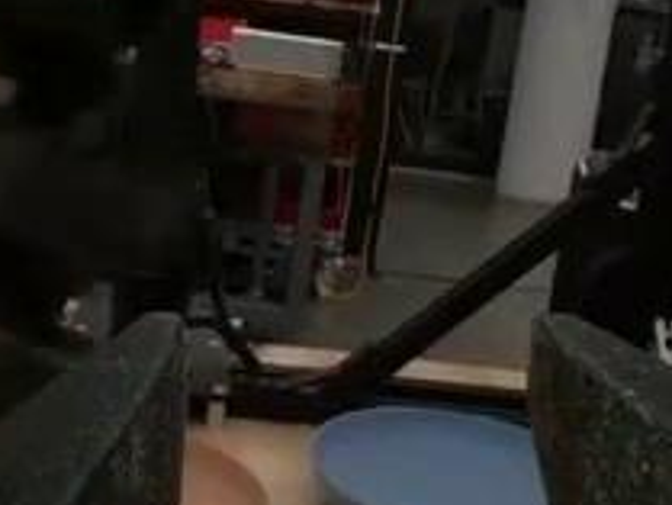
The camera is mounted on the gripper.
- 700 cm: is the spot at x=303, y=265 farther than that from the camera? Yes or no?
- No
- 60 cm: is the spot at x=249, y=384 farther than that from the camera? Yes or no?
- Yes
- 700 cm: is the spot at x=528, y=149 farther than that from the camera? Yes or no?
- No
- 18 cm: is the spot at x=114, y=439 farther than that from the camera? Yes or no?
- No
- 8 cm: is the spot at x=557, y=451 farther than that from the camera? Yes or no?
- Yes
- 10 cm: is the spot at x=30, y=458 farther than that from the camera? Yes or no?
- No
